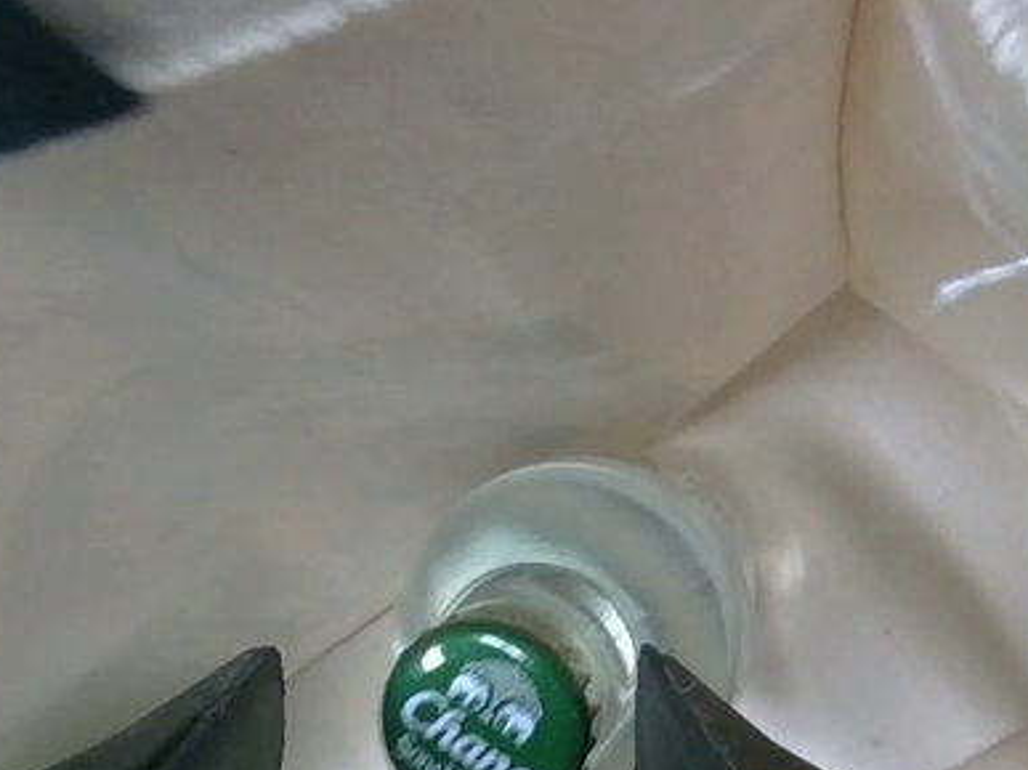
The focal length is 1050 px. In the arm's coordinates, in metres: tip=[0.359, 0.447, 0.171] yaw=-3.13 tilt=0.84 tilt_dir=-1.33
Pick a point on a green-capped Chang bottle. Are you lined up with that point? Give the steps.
Green-capped Chang bottle: at (572, 564)
Where the gripper would land if lowered straight down: (453, 672)
Gap right in the picture ≈ 0.014 m
Gap up in the picture ≈ 0.014 m
Picture right, in the arm's axes = (cos(yaw), sin(yaw)) = (cos(-3.13), sin(-3.13)) = (-1.000, -0.012)
Picture up, in the arm's axes = (-sin(yaw), cos(yaw)) = (0.012, -1.000)
Move = gap right · picture right + gap up · picture up = 0.014 · (-1.000, -0.012) + 0.014 · (0.012, -1.000) = (-0.014, -0.014) m
Target = tip + move = (0.359, 0.447) + (-0.014, -0.014) = (0.345, 0.433) m
Length of the move = √((-0.014)² + (-0.014)²) = 0.01980 m
Lined up (within 0.02 m)? 0.01980 < 0.02, so yes
